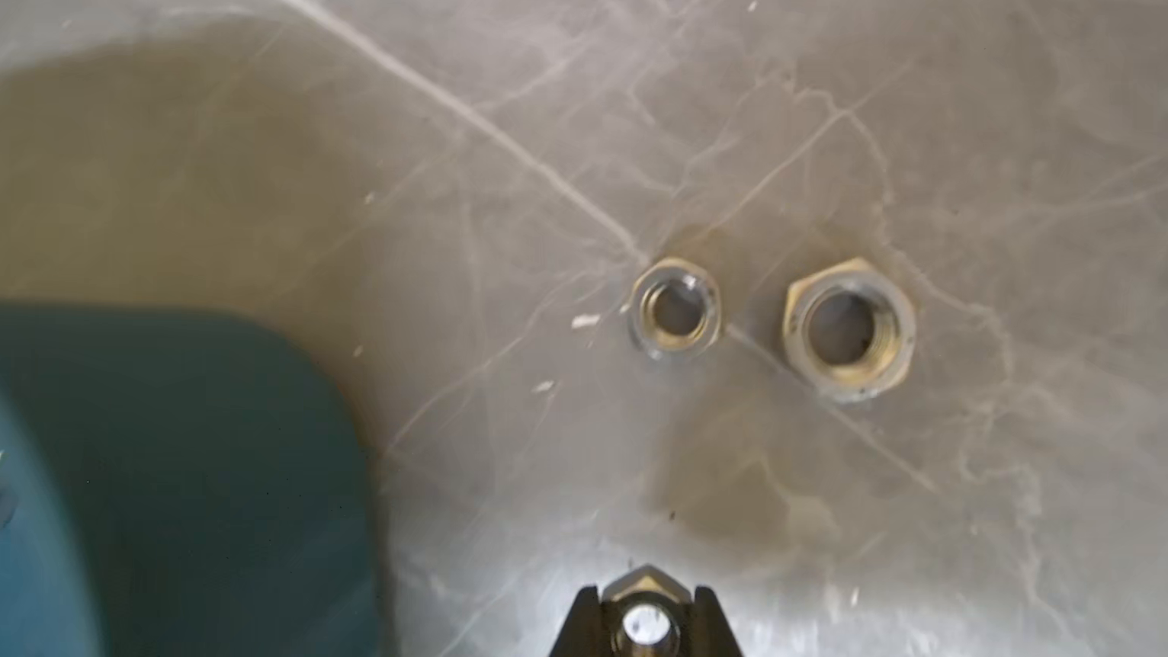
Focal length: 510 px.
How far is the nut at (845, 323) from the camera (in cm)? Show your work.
True size: about 2.4 cm
Edge pixels: (824, 270), (875, 395)
Size in the image = sqrt((875 - 824)^2 + (395 - 270)^2) = 135 px
Distance = focal length * true size / size in the image = 510 * 2.4 / 135 = 9.1 cm
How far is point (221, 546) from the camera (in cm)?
8.4
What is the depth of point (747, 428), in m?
0.114
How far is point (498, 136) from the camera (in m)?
0.121
